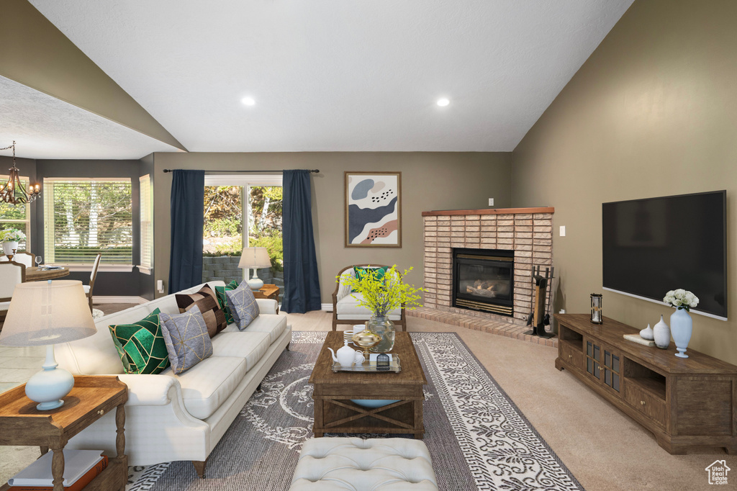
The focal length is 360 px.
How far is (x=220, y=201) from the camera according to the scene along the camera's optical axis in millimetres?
5977

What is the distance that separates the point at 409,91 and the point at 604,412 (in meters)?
3.66

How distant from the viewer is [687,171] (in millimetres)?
2594

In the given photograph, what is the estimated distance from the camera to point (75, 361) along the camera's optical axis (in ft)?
6.31

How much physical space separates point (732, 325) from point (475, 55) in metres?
3.03

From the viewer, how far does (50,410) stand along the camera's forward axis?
60.6 inches

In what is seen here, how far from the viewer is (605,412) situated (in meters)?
2.65

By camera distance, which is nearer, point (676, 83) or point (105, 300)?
point (676, 83)

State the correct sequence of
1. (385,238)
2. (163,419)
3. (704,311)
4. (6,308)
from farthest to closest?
(385,238), (6,308), (704,311), (163,419)

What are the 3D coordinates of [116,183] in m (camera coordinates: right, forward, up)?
(-4.39, 6.29, 1.07)

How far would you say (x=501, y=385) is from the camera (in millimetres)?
3076

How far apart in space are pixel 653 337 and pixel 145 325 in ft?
11.2

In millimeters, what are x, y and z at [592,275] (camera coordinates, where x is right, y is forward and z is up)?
(2330, 3756, -310)

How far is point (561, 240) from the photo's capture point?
439cm

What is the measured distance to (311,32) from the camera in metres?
3.37

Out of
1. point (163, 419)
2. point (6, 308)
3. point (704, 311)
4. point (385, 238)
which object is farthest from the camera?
point (385, 238)

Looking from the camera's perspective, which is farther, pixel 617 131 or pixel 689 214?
pixel 617 131

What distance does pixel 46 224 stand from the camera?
6289 millimetres

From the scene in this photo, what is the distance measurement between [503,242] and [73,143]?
20.6 feet

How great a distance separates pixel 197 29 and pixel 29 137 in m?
3.45

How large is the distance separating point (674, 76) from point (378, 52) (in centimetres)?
247

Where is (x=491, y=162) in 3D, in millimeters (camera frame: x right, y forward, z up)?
(2007, 5910, 1359)
